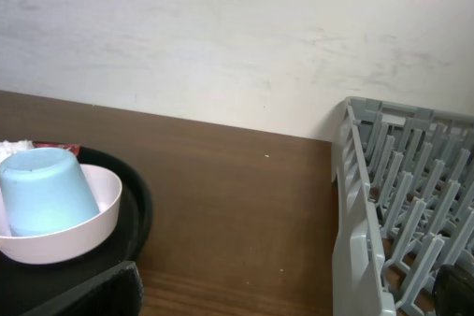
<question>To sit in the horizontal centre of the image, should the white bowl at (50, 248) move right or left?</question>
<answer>right</answer>
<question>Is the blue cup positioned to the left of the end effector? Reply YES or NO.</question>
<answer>YES.</answer>
